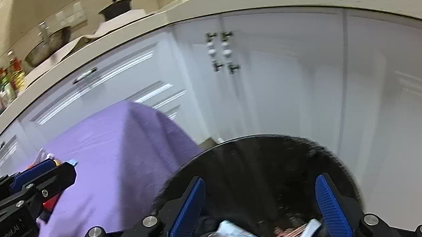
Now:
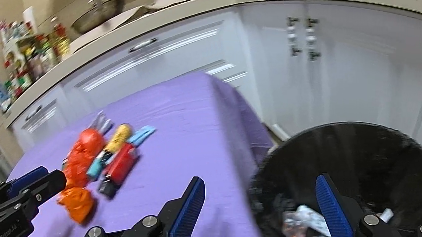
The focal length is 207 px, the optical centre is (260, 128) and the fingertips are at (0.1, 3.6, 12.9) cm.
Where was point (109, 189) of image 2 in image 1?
[44, 215]
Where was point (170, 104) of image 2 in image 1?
[92, 137]
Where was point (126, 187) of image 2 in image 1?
[55, 212]
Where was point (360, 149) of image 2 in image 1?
[270, 161]
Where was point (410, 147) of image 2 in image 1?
[318, 156]
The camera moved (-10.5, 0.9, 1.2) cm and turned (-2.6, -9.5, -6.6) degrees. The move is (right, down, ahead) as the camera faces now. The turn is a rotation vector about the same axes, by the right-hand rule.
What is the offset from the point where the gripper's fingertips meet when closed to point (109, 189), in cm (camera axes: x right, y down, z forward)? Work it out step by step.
In image 1: (44, 215)
Lens distortion: too large to triangulate
Depth ≈ 16.8 cm
Right of the camera ≈ -16.0 cm
Down from the camera ≈ 6.4 cm
Offset = (right, down, depth) - fingertips = (-16.0, 6.4, 16.8) - (0.1, 3.6, 12.9) = (-16.1, 2.8, 3.9) cm
Between the fingers? no
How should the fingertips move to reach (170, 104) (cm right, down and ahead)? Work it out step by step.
In image 1: (92, 137)
Lens distortion: too large to triangulate
Depth ≈ 32.0 cm
Right of the camera ≈ -15.0 cm
Down from the camera ≈ -4.1 cm
Offset = (right, down, depth) - fingertips = (-15.0, -4.1, 32.0) - (0.1, 3.6, 12.9) = (-15.1, -7.7, 19.1) cm
Between the fingers? no
